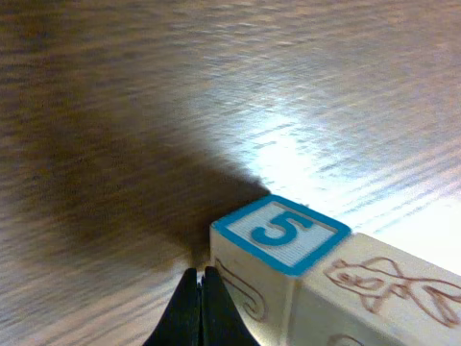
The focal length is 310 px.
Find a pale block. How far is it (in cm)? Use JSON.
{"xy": [273, 238], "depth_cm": 8.6}
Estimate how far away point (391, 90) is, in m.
0.12
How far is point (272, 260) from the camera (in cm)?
7.9
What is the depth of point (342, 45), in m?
0.10
